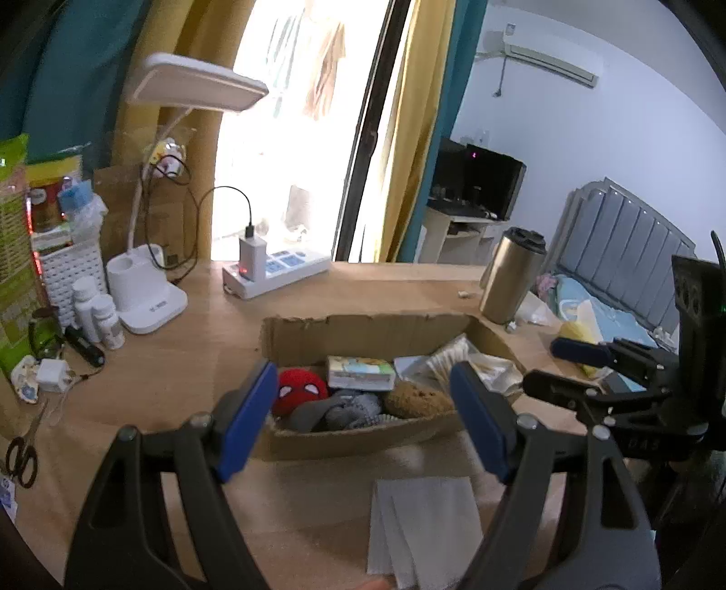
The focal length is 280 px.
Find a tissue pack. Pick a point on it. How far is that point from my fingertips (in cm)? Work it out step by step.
Where the fingertips would meet: at (360, 366), depth ≈ 13.1 cm
Tissue pack: at (360, 372), depth ≈ 25.6 cm
Ahead = object depth - fingertip depth = 25.6 - 13.1 = 12.5 cm
Right of the fingertips ≈ 0.0 cm
Down from the fingertips ≈ 4.0 cm
Total distance = √(ahead² + right² + down²) = √(12.5² + 0.0² + 4.0²) = 13.1 cm
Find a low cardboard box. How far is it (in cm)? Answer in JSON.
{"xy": [363, 328], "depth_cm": 29.1}
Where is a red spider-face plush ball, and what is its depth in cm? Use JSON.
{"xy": [301, 394], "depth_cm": 22.7}
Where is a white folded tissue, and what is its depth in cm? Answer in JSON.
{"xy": [424, 521], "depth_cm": 16.9}
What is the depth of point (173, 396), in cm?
21.9
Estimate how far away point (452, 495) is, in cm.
19.3
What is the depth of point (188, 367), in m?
0.26
